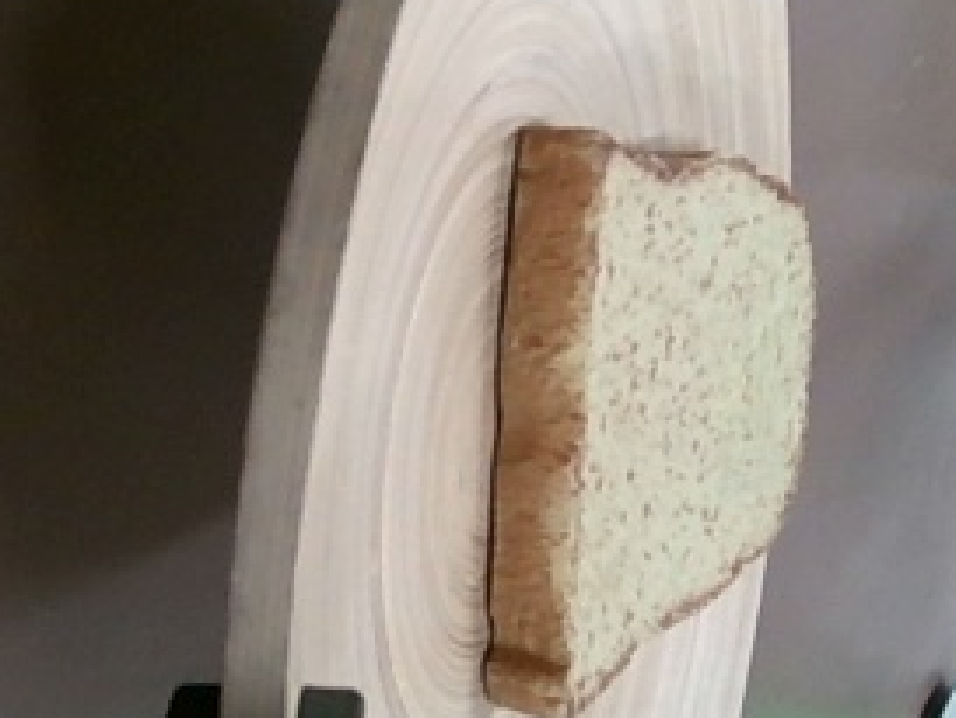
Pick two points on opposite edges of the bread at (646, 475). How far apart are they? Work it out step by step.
Physical size ≈ 9.6 cm
Edge pixels: (636, 658), (665, 147)
Size in the image = √((665 − 636)² + (658 − 147)²) = 512 px
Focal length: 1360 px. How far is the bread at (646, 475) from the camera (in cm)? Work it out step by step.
Distance from the camera = focal length × physical size ÷ size in the image = 1360 × 9.6 ÷ 512 = 25.5 cm
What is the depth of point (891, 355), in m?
0.75
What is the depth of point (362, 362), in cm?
17.5
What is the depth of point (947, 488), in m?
0.93
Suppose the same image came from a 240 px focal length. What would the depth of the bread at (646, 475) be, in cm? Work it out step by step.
Distance from the camera = focal length × physical size ÷ size in the image = 240 × 9.6 ÷ 512 = 4.5 cm
